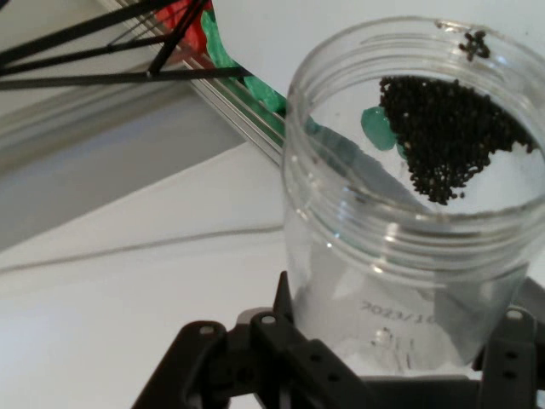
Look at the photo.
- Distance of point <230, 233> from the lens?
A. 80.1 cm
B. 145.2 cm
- A. 80.1 cm
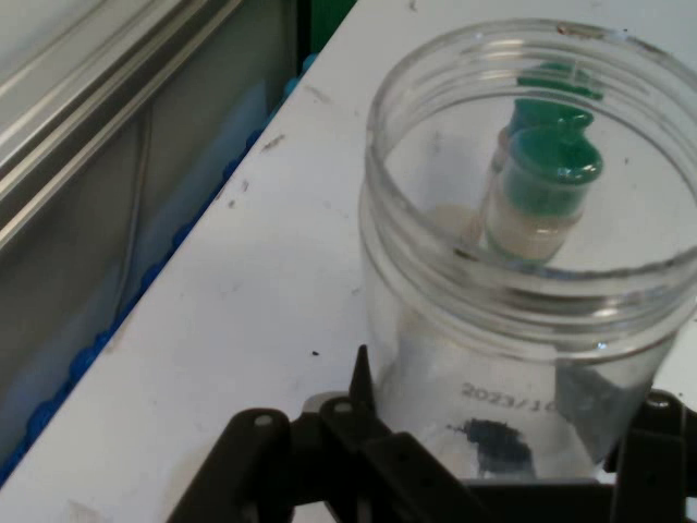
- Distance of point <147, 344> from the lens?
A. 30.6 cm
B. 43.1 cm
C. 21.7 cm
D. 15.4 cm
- A. 30.6 cm
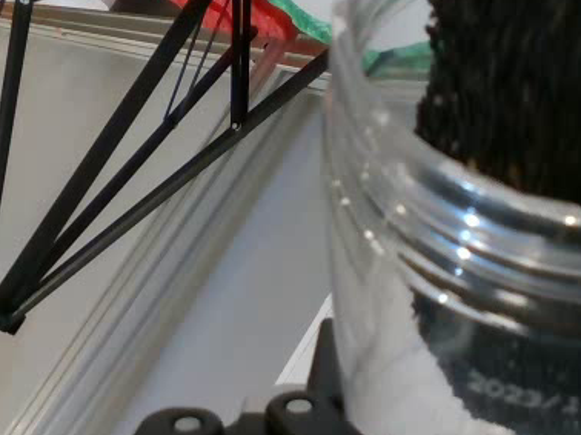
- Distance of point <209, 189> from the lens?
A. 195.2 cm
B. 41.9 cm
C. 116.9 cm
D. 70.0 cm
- C. 116.9 cm
